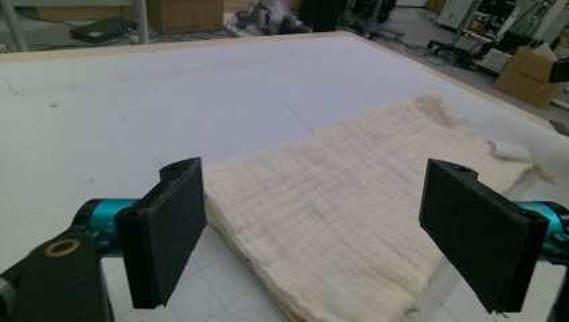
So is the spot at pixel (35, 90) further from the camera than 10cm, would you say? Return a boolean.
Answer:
true
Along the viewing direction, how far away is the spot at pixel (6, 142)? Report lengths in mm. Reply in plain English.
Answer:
The z-distance from the camera to the spot at pixel (6, 142) is 199mm.
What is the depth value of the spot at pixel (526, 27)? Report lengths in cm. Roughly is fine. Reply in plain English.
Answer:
The depth of the spot at pixel (526, 27) is 289cm.
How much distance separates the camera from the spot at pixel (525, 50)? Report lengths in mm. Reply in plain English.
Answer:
In this image, the depth of the spot at pixel (525, 50) is roughly 2345mm.
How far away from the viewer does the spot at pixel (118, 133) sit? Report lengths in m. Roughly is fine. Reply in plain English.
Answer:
Measured from the camera, the spot at pixel (118, 133) is 0.23m away.
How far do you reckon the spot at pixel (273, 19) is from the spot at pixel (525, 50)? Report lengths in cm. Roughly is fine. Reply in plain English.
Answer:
Going straight from the spot at pixel (273, 19) to the spot at pixel (525, 50) covers 206cm.
